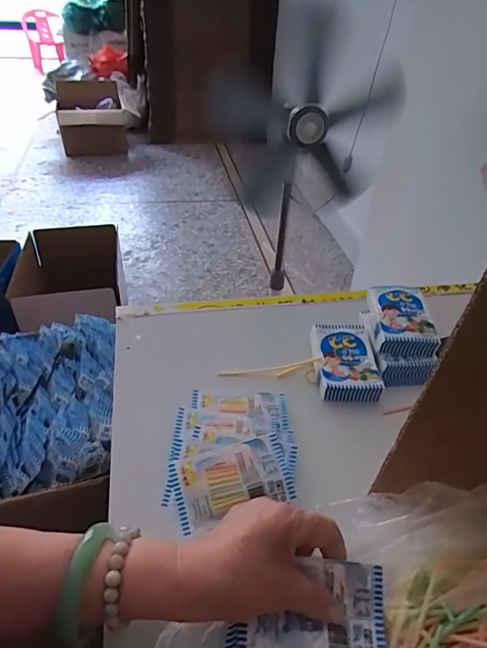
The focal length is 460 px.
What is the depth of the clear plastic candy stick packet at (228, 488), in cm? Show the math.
Endpoints: (162, 502), (286, 463)
Physical size ~ 11.8 cm
Apparent size = sqrt((286 - 162)**2 + (502 - 463)**2) = 130 px
Distance from the camera = focal length * physical size / apparent size = 460 * 11.8 / 130 = 41.8 cm
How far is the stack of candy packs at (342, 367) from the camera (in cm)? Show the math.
Endpoints: (347, 324), (347, 402)
Physical size ~ 9.5 cm
Apparent size = 402 - 324 = 78 px
Distance from the camera = focal length * physical size / apparent size = 460 * 9.5 / 78 = 56.0 cm
